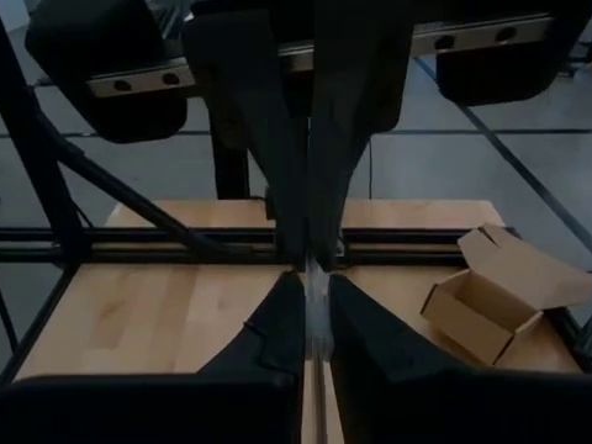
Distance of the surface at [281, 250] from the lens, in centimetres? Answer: About 65.9 cm from the camera.
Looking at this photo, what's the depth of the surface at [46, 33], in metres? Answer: I'd estimate 0.130 m.
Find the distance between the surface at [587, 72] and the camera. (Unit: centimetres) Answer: Roughly 363.6 cm.
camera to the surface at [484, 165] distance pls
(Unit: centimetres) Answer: Maybe 238.9 cm.
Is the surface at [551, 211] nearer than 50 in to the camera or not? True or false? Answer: False
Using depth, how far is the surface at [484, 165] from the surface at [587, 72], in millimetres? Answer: 2150 mm or so.
